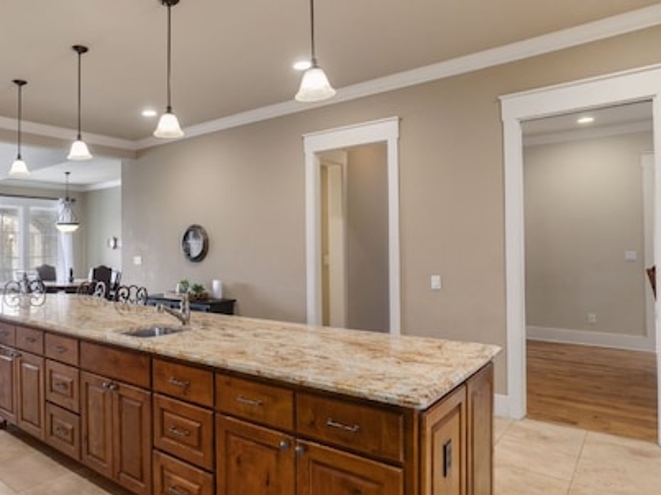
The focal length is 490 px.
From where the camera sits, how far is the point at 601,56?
3.67 meters

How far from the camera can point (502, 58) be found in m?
3.94

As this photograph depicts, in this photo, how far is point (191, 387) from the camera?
199cm

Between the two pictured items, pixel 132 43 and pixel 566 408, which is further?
pixel 566 408

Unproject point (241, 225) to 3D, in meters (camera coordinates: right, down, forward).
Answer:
(-1.00, -0.24, 5.33)

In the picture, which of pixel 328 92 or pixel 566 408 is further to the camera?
pixel 566 408

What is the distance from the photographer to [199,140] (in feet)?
18.8

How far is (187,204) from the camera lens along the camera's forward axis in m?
5.84

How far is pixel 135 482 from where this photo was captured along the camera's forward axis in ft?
7.23

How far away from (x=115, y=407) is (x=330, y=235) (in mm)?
3744

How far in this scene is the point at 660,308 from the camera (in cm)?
348

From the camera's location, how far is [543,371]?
547 cm

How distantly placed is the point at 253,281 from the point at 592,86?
336cm

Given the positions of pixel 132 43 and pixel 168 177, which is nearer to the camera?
pixel 132 43

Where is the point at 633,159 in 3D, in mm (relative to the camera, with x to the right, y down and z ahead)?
(3620, -1046, 6651)

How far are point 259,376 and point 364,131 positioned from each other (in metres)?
3.19

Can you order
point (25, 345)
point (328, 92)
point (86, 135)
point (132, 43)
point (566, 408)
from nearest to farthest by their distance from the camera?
point (328, 92) → point (25, 345) → point (132, 43) → point (566, 408) → point (86, 135)

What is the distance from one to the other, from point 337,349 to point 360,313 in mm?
3991

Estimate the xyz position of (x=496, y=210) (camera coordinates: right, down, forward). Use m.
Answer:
(1.21, -0.27, 3.93)

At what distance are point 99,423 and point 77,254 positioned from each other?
387 inches

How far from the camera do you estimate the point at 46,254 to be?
405 inches

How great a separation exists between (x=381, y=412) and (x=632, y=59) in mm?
3201

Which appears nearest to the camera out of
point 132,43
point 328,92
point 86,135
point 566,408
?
point 328,92
